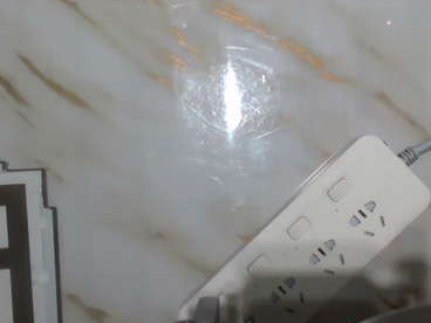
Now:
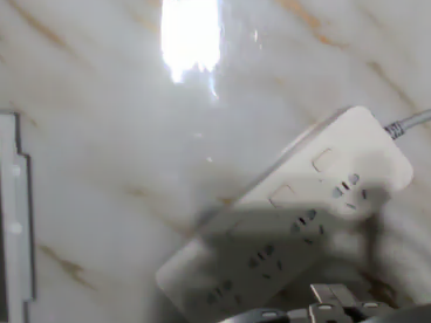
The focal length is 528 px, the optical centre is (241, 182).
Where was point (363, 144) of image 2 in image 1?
[376, 171]
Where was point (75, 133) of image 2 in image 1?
[97, 183]
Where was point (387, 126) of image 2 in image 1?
[400, 153]
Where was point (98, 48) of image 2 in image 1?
[115, 101]
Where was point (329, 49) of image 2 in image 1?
[335, 84]
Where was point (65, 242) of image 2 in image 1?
[91, 290]
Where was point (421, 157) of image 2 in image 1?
out of view
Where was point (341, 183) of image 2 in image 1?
[358, 211]
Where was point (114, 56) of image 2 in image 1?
[129, 107]
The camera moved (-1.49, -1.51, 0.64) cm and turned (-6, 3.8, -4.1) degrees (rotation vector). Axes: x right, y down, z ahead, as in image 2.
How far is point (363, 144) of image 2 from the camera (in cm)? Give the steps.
Match in image 1: (376, 171)
Lens distortion: small
With the camera's turn undone = (376, 171) rotated by (6, -3.8, 4.1) degrees = (342, 124)
Parallax in x = 342 - 363 = -21 px
Pixels from centre = 342 - 241 = 101 px
Depth = (focal length * move right - pixels from centre * move ahead) / parallax = (528 * (-1.49) - 101 * 0.64) / (-21) = (-786.72 - 64.64) / (-21) = -851.36 / (-21) = 40.5 cm
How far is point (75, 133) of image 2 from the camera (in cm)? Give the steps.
Match in image 1: (97, 183)
Lens distortion: small
With the camera's turn undone = (97, 183) rotated by (6, -3.8, 4.1) degrees = (60, 115)
Parallax in y = 115 - 133 = -18 px
Pixels from centre = 115 - 182 = -67 px
Depth = (focal length * move down - pixels from centre * move ahead) / parallax = (528 * (-1.51) - (-67) * 0.64) / (-18) = (-797.28 - (-42.88)) / (-18) = -754.4 / (-18) = 41.9 cm
